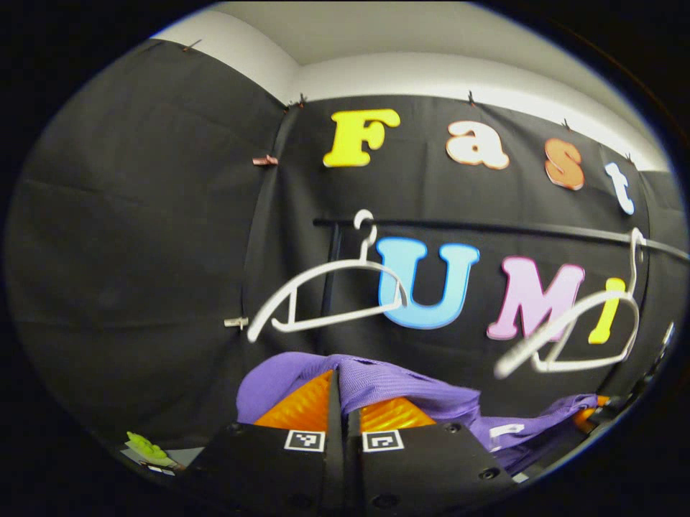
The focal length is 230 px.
The surface at column 370, row 126 is at a depth of 0.81 meters.
The picture puts the black rail at column 503, row 227 at a depth of 0.23 meters.
The distance from the camera to the surface at column 183, row 290 is 0.59 meters.
The z-distance from the camera to the surface at column 487, row 243 is 0.61 meters.
